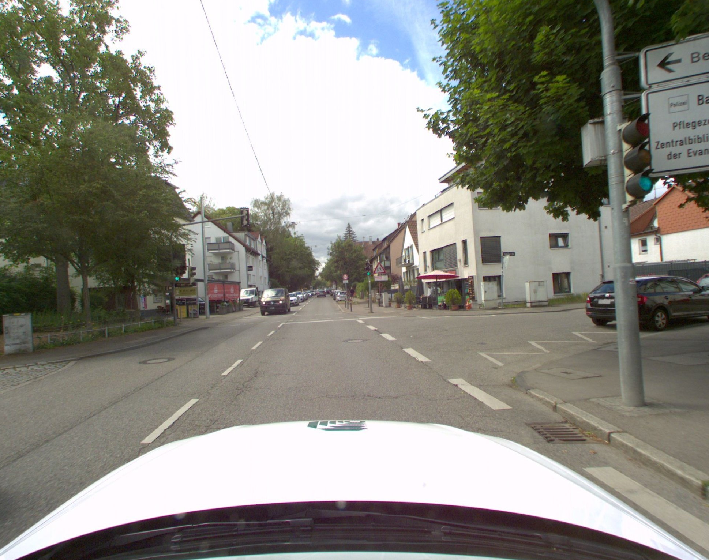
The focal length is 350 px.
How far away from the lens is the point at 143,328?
1486cm

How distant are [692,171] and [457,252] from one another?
20590 mm

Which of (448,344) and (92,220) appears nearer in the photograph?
(448,344)

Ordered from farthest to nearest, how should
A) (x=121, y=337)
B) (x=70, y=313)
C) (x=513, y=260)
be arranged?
(x=513, y=260)
(x=70, y=313)
(x=121, y=337)

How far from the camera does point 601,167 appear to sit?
14.6ft

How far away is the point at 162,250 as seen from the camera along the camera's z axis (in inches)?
576

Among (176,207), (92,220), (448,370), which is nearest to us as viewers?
(448,370)

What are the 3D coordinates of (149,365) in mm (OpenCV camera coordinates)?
(-4758, 1965, 7879)

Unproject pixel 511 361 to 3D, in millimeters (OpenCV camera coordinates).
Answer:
(3066, 1598, 7172)

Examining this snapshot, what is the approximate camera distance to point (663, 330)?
1010 cm

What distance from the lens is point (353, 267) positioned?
3989cm

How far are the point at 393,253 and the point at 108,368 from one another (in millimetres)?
46410

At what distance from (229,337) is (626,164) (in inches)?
477

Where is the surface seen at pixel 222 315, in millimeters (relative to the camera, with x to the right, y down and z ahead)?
(-10650, 2795, 27715)

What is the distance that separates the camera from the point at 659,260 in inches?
1318

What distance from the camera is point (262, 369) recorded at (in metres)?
7.09

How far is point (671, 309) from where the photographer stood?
1159 centimetres

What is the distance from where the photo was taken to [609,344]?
27.9 feet

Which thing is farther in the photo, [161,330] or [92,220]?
[161,330]

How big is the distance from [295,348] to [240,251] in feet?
137

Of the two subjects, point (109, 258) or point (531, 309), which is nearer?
point (109, 258)

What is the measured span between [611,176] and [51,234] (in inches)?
506

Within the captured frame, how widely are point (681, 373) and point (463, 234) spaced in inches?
741
